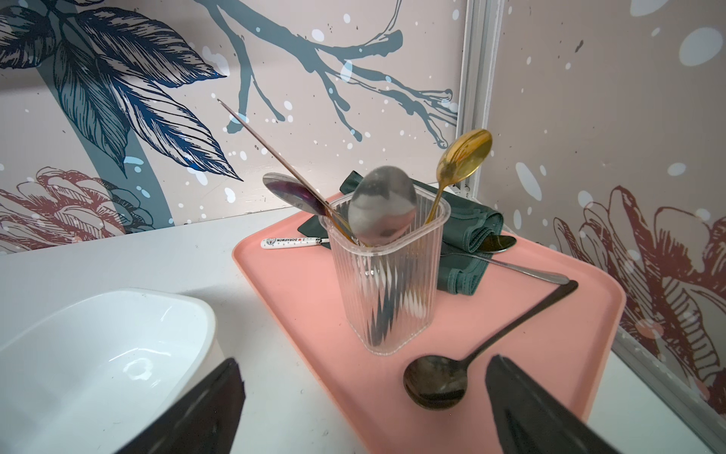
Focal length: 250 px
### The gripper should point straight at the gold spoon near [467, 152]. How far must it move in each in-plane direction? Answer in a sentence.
Before approaching the gold spoon near [467, 152], the arm must first move 0.081 meters right and 0.046 meters up.

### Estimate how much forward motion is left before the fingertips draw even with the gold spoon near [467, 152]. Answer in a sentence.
Along the gripper's pointing direction, the gold spoon near [467, 152] lies ahead of the fingertips by 0.143 meters.

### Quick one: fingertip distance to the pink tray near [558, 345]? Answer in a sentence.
Measured at the fingertips, my distance to the pink tray is 0.209 meters.

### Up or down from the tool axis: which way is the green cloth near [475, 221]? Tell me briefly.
Move the gripper down.

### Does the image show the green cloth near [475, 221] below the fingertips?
No.

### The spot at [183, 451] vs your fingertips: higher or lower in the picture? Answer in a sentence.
In the picture, the spot at [183, 451] appears lower than the fingertips.

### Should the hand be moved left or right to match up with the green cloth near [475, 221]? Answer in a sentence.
From the hand's current position, the green cloth is to the right.

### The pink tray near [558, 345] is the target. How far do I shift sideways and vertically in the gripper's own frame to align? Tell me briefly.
Go 0.164 meters right and 0.094 meters down.

